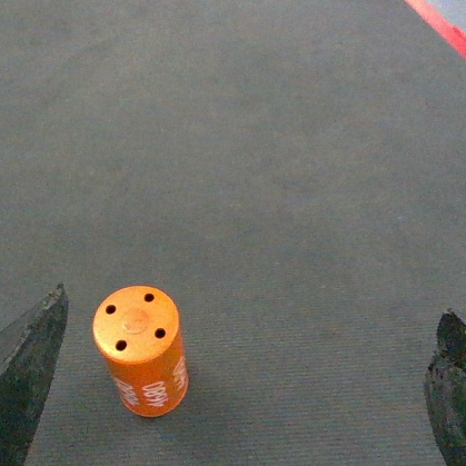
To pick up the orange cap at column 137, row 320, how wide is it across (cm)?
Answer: around 4.0 centimetres
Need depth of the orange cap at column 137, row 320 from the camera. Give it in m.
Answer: around 0.231 metres
